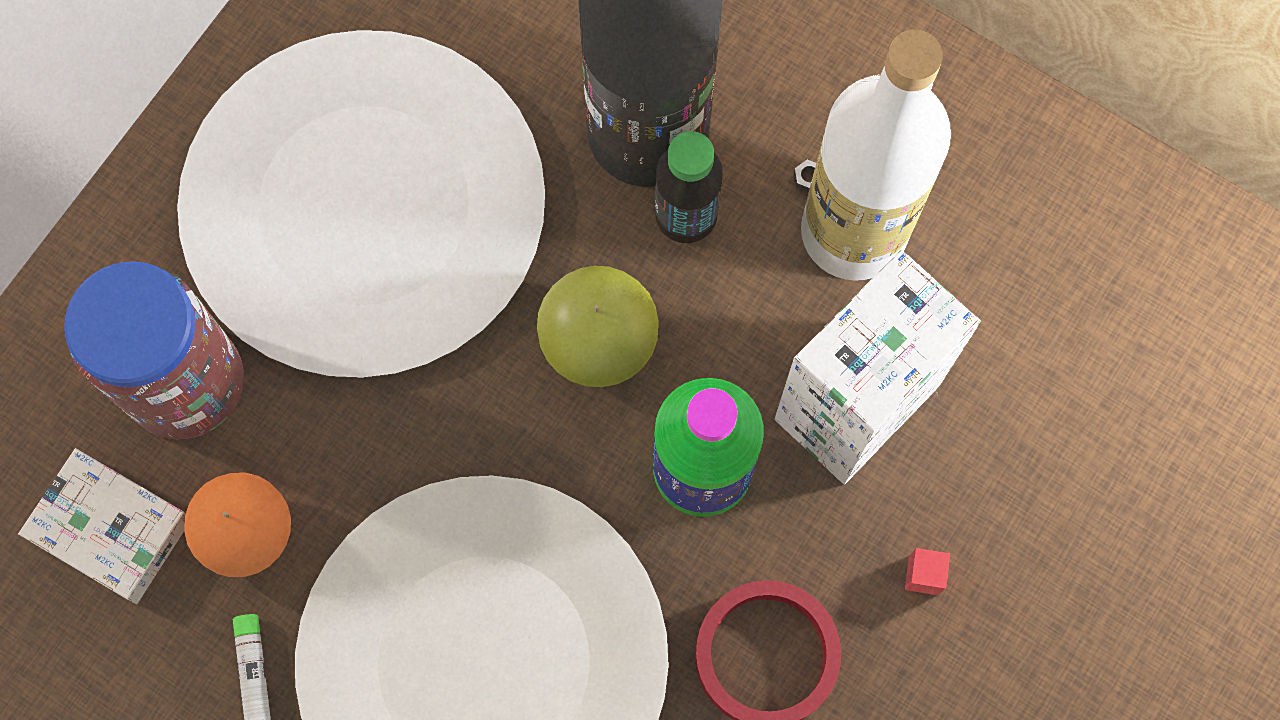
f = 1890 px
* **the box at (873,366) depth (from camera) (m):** 1.14
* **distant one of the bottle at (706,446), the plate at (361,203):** plate
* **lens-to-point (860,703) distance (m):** 1.25
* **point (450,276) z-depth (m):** 1.32
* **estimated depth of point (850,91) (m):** 1.15
